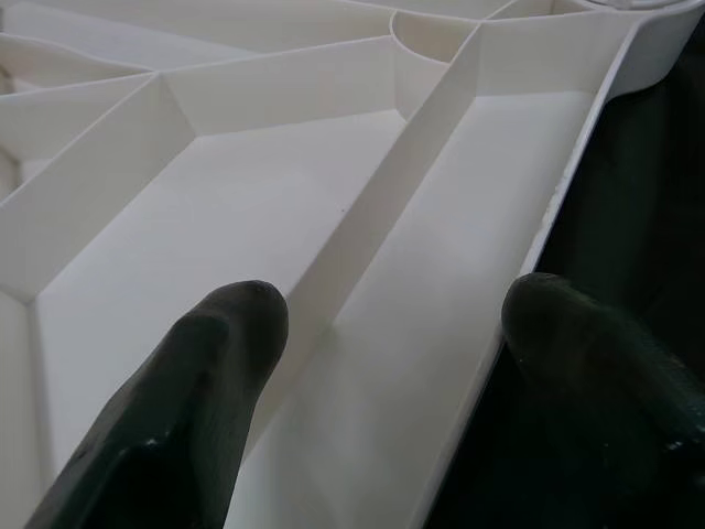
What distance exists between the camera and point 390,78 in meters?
0.20

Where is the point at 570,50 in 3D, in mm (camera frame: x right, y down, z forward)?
(86, -86, 178)

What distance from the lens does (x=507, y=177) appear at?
0.17 metres

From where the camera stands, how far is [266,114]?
217 millimetres

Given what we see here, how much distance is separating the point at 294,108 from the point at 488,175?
0.328 ft

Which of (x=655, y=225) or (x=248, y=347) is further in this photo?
(x=655, y=225)

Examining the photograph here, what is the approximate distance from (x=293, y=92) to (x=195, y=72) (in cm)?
4.6

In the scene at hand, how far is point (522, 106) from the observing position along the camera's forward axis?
0.618 ft

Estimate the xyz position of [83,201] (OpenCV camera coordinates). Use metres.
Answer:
(-0.116, -0.027, 0.188)

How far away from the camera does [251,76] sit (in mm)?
204

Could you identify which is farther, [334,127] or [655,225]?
[334,127]

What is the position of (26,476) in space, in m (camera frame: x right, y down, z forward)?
(-0.093, 0.060, 0.124)

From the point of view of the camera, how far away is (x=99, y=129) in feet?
0.62

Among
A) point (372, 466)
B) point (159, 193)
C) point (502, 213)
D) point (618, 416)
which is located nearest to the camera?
point (618, 416)

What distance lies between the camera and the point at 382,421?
0.12 metres

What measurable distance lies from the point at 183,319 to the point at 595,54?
18.5cm

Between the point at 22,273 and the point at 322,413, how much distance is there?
0.448ft

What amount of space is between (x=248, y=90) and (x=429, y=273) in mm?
129

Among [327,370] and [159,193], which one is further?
[159,193]

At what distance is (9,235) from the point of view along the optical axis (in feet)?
0.55

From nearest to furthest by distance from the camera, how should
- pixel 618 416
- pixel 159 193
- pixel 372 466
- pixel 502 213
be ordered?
1. pixel 618 416
2. pixel 372 466
3. pixel 502 213
4. pixel 159 193

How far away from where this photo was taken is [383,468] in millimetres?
108

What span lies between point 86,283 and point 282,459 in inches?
4.65
